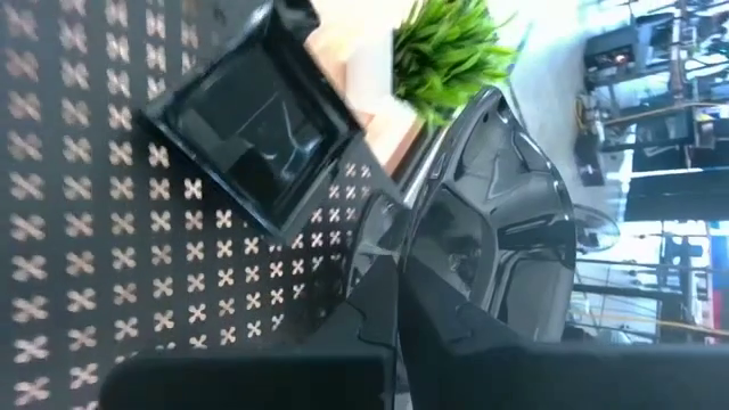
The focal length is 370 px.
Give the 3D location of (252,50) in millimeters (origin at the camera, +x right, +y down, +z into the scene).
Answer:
(-40, -57, 134)

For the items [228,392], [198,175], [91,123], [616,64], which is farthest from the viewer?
[616,64]

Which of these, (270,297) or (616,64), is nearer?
(270,297)

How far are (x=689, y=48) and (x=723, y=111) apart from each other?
0.758 m

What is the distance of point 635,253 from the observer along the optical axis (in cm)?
333.3

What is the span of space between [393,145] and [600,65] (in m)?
4.458

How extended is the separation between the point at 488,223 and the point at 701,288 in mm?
3712

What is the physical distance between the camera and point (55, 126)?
0.344ft

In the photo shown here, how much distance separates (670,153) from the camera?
3.472 meters

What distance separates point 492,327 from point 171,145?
0.107 m

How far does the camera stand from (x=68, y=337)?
0.348ft

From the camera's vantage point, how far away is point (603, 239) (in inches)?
109.67

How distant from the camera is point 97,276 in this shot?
0.111 meters

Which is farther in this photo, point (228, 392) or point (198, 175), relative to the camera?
point (198, 175)

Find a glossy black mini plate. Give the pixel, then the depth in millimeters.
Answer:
[490, 228], 141 millimeters

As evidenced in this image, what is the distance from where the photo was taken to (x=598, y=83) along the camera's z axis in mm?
3865

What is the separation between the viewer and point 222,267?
14.2 cm

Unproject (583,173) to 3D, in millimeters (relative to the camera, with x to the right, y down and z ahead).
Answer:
(2189, -330, 3607)
